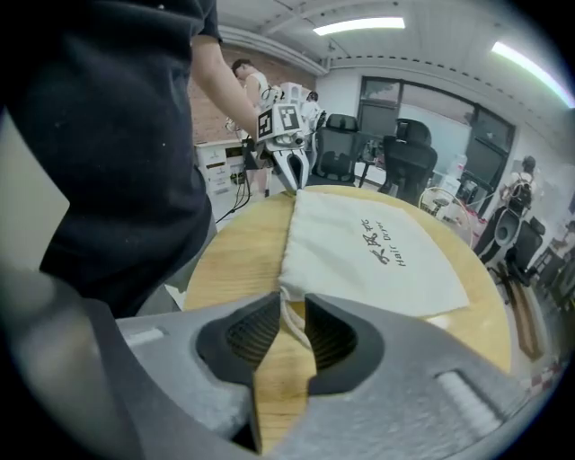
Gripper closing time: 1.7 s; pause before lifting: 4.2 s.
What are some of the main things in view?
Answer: Round wooden table, white cloth bag, grippers, office chairs, people, ceiling lights
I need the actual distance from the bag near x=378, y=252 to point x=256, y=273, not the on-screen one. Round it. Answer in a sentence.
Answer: In the real scene, the bag near x=378, y=252 and point x=256, y=273 are separated by 0.18 m, point to point.
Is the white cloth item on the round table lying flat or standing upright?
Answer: Lying flat
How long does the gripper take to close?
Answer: The gripper takes 1.7 s to close.
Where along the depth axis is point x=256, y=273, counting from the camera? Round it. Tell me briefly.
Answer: The image puts point x=256, y=273 at a depth of 0.16 m.
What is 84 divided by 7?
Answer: 12
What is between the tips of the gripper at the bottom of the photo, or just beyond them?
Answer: A pale drawstring cord
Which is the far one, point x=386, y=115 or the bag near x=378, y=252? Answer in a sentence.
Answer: In this photo, of point x=386, y=115 and the bag near x=378, y=252, the more distant one is point x=386, y=115.
